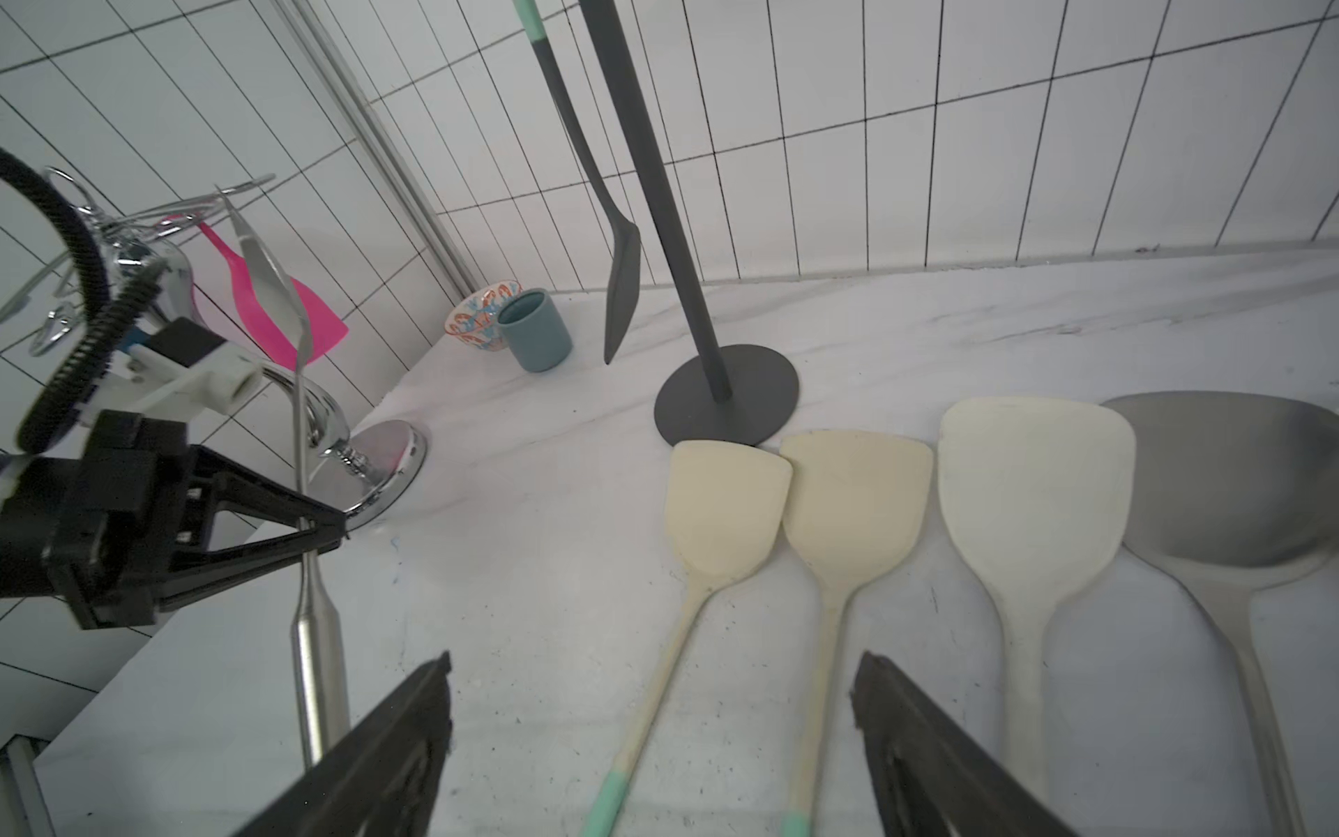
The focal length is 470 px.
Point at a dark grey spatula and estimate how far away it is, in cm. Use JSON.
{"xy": [622, 291], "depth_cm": 36.9}
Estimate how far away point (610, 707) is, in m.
0.30
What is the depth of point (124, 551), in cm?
20.2
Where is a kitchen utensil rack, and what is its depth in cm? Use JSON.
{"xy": [674, 217], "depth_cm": 33.6}
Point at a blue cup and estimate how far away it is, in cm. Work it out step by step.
Location: (535, 329)
Opposite edges: (516, 296), (552, 368)
Size in pixels = sqrt((552 - 516)^2 + (368 - 296)^2) = 80 px
Real size ≈ 9.9 cm
Depth = focal length * real size / size in pixels = 470 * 9.9 / 80 = 58.2 cm
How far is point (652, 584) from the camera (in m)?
0.35
